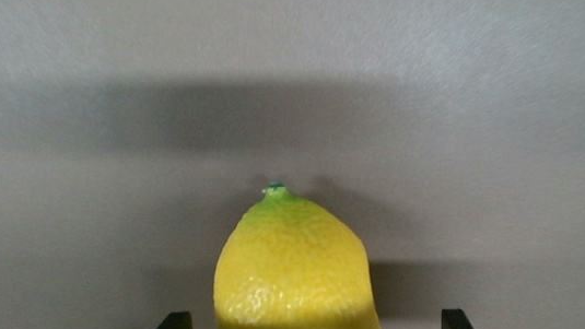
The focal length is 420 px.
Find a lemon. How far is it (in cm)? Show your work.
Pixel: (297, 325)
Edge pixels: (216, 320), (371, 289)
Apparent size = sqrt((371 - 216)^2 + (320 - 289)^2) = 158 px
Real size ≈ 5.4 cm
Depth = focal length * real size / apparent size = 420 * 5.4 / 158 = 14.4 cm
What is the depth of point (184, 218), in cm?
18.4
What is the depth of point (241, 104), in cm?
17.4
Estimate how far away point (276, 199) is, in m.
0.163
